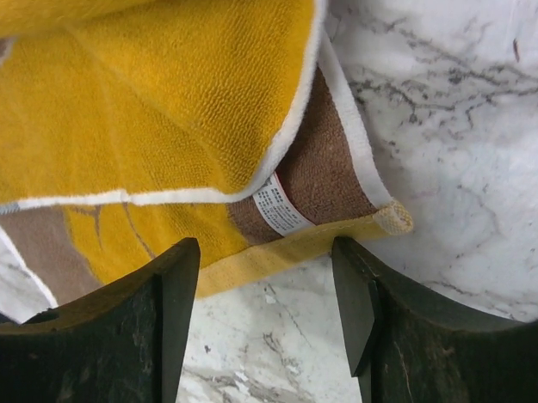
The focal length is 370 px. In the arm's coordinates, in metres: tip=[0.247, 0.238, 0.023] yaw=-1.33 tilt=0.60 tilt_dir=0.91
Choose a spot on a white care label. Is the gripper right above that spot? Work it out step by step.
White care label: at (285, 220)
Spot straight below the gripper: (271, 239)
Offset right in the image ≈ 0.007 m
Offset up in the image ≈ 0.012 m
Image right, in the arm's axes = (cos(yaw), sin(yaw)) = (cos(-1.33), sin(-1.33)) = (0.238, -0.971)
Image up, in the arm's axes = (-sin(yaw), cos(yaw)) = (0.971, 0.238)
Move = offset right × image right + offset up × image up = 0.007 × (0.238, -0.971) + 0.012 × (0.971, 0.238) = (0.013, -0.004) m
Target = tip + move = (0.247, 0.238) + (0.013, -0.004) = (0.260, 0.234) m
Length of the move = √(0.013² + (-0.004)²) = 0.014 m
Lined up (within 0.02 m)? 0.014 < 0.02, so yes
